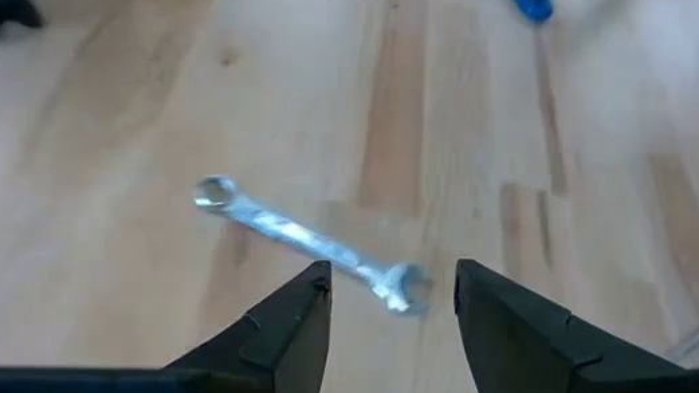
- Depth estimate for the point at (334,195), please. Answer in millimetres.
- 205 millimetres from the camera.
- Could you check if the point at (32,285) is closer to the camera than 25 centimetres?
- Yes.
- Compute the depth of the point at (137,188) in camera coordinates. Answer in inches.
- Close to 7.3 inches.
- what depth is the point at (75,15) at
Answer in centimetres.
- Depth: 22.6 centimetres.
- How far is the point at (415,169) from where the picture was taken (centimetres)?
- Roughly 22.3 centimetres from the viewpoint.
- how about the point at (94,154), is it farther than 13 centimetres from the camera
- Yes.
